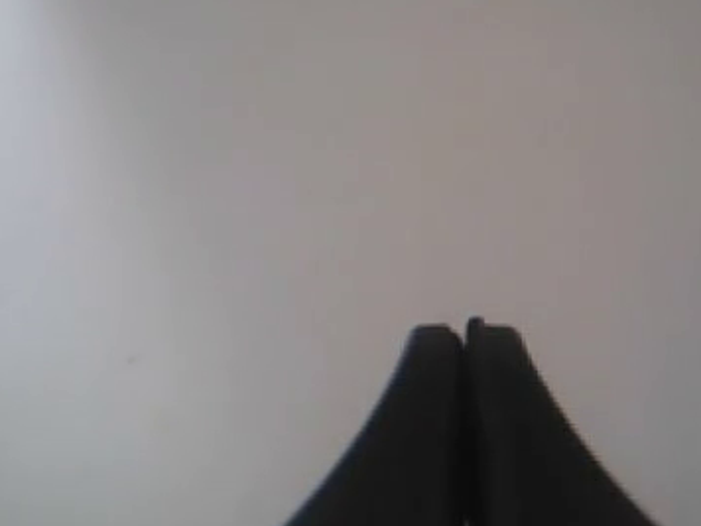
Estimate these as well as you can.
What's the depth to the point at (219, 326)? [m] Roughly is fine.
0.31
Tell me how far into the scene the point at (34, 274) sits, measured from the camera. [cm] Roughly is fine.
33
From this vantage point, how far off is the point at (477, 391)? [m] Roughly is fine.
0.10
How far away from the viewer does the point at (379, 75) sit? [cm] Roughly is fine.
38
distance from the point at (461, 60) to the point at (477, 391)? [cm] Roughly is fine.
30
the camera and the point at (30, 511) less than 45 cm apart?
Yes
